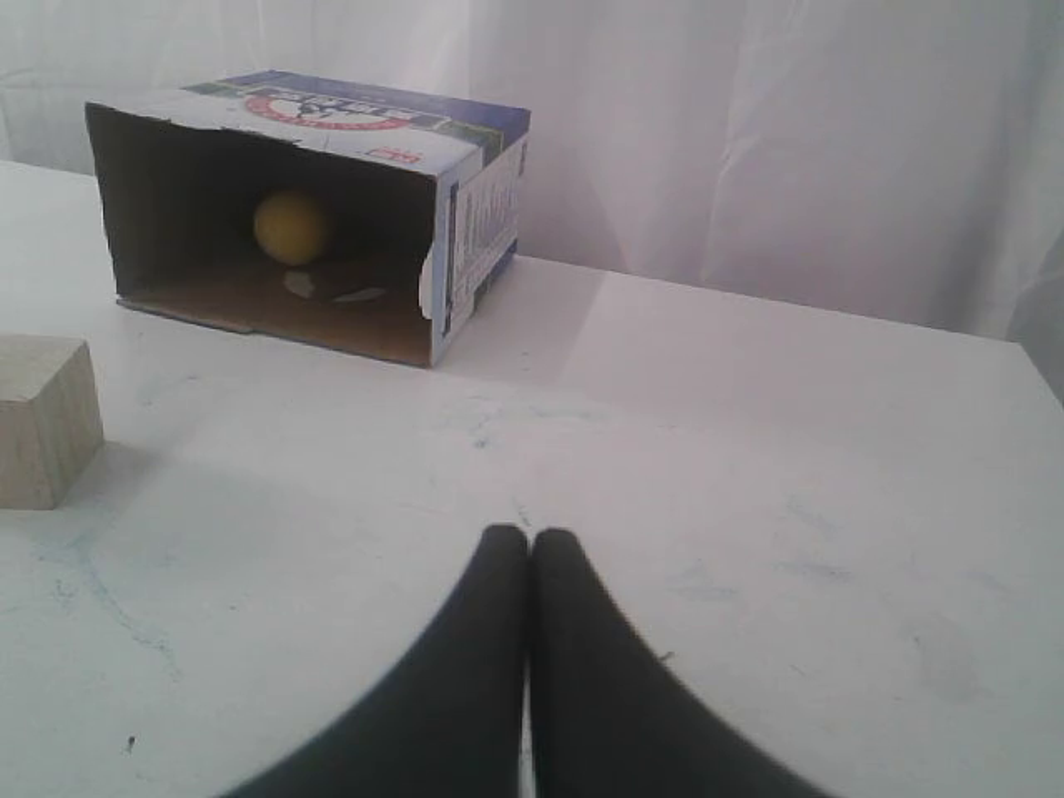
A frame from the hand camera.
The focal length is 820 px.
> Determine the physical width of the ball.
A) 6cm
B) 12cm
A
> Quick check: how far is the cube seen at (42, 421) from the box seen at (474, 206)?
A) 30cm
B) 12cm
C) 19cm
A
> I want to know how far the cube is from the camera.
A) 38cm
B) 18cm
A
